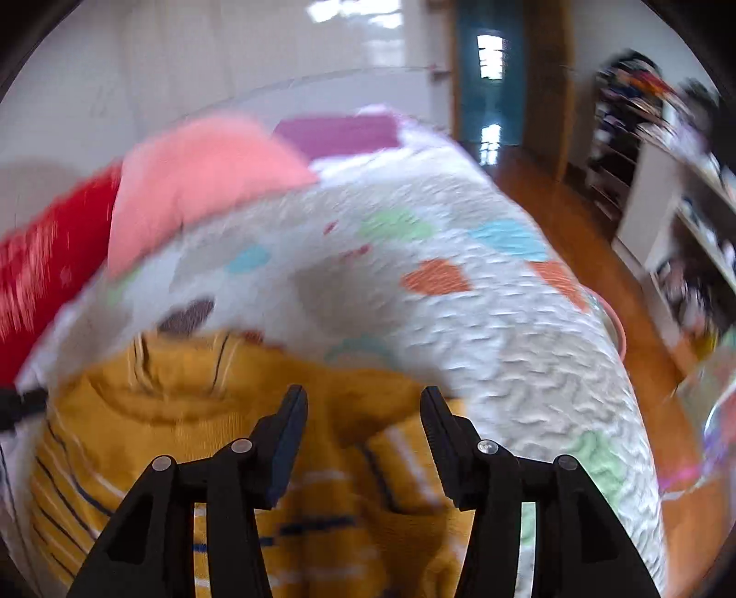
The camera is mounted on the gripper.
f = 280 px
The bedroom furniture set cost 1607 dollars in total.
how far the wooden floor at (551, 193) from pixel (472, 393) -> About 193.0 cm
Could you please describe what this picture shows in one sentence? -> A black two-fingered gripper is held over a mustard-yellow striped garment on a bed with a patterned quilt and colourful pillows, with a wooden floor and cluttered shelves to the right.
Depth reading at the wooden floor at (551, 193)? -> About 142.9 cm
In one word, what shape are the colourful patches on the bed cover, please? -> Heart
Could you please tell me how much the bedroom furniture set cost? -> 1607 dollars
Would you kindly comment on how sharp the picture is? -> The picture is rather soft, with noticeable blur in many areas.
